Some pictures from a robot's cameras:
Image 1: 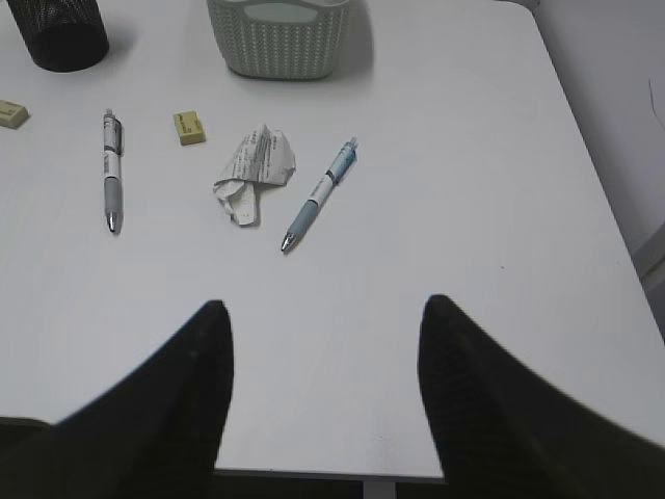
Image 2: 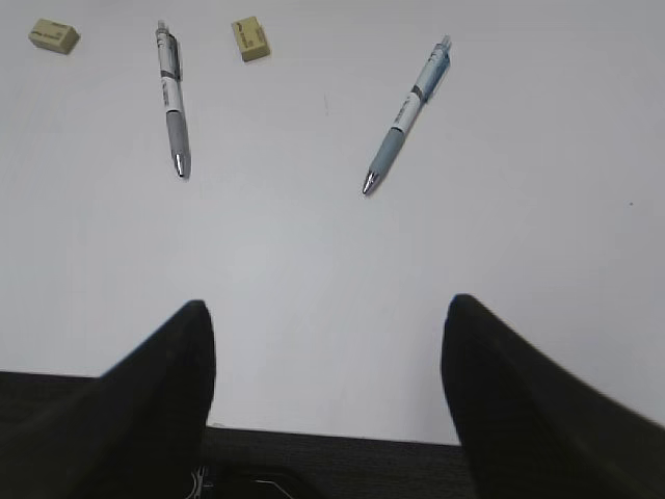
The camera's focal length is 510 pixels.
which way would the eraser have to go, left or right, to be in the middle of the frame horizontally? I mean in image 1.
right

